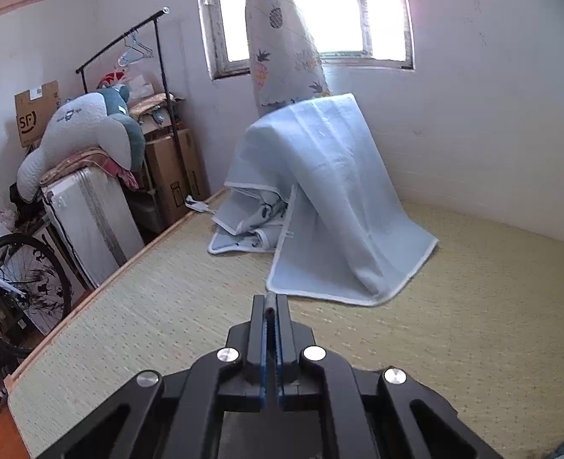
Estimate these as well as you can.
> Say whether the pale blue blanket at pixel x=328, y=204 sits closer to the lens than the spot at x=374, y=85 does. (yes/no)
Yes
> Say whether the spot at x=304, y=17 sits closer to the lens than the spot at x=232, y=141 does. (yes/no)
Yes
> Say whether the spot at x=272, y=50 sits closer to the lens than the spot at x=374, y=323 does. (yes/no)
No
> Say whether the spot at x=48, y=231 sits closer to the lens than the spot at x=416, y=109 does. (yes/no)
No
> Could you tell me how far apart the pale blue blanket at pixel x=328, y=204 and the spot at x=374, y=323 really are? Tell me briefly.
Somewhere around 0.330 meters.
> Distance, the spot at x=232, y=141 to the spot at x=416, y=109? Tell me briefly.
roughly 0.859 meters
